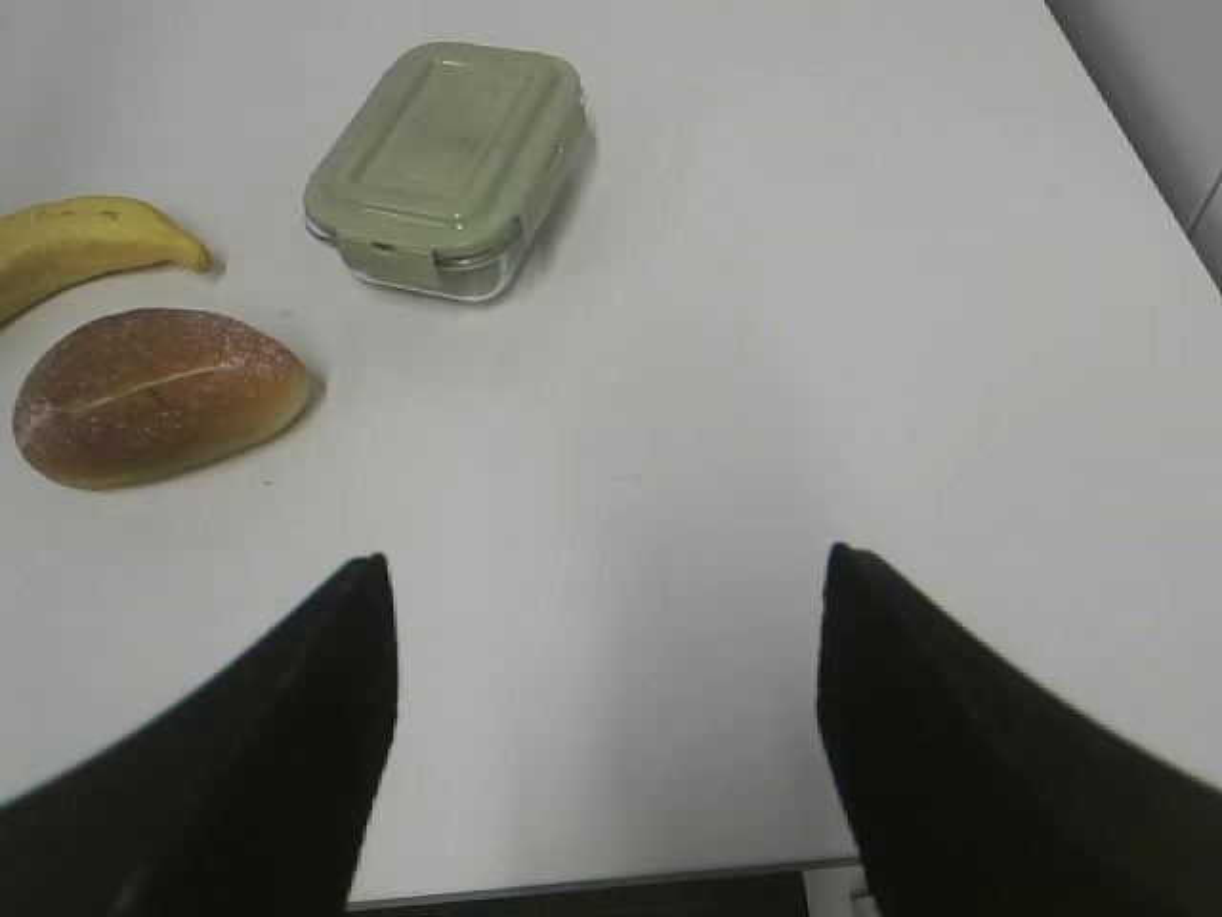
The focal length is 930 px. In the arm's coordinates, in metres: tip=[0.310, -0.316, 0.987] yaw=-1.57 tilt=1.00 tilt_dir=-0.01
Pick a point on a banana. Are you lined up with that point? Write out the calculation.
Banana: pixel (62, 243)
Spot straight below the gripper: (582, 875)
Error right in the picture ≈ -0.246 m
Error up in the picture ≈ 0.277 m
Picture right, in the arm's axes = (cos(yaw), sin(yaw)) = (cos(-1.57), sin(-1.57)) = (0.001, -1.000)
Picture up, in the arm's axes = (-sin(yaw), cos(yaw)) = (1.000, 0.001)
Move = error right · picture right + error up · picture up = -0.246 · (0.001, -1.000) + 0.277 · (1.000, 0.001) = (0.277, 0.246) m
New position = tip + move = (0.310, -0.316) + (0.277, 0.246) = (0.587, -0.070) m
Distance to move = √(0.277² + 0.246²) = 0.370 m
Lined up (within 0.02 m)? 0.370 ≥ 0.02, so no
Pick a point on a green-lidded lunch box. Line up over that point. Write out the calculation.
Green-lidded lunch box: pixel (434, 190)
Spot straight below the gripper: (582, 875)
Error right in the picture ≈ -0.066 m
Error up in the picture ≈ 0.270 m
Picture right, in the arm's axes = (cos(yaw), sin(yaw)) = (cos(-1.57), sin(-1.57)) = (0.001, -1.000)
Picture up, in the arm's axes = (-sin(yaw), cos(yaw)) = (1.000, 0.001)
Move = error right · picture right + error up · picture up = -0.066 · (0.001, -1.000) + 0.270 · (1.000, 0.001) = (0.270, 0.066) m
New position = tip + move = (0.310, -0.316) + (0.270, 0.066) = (0.580, -0.250) m
Distance to move = √(0.270² + 0.066²) = 0.278 m
Lined up before moving (within 0.02 m)? 0.278 ≥ 0.02, so no
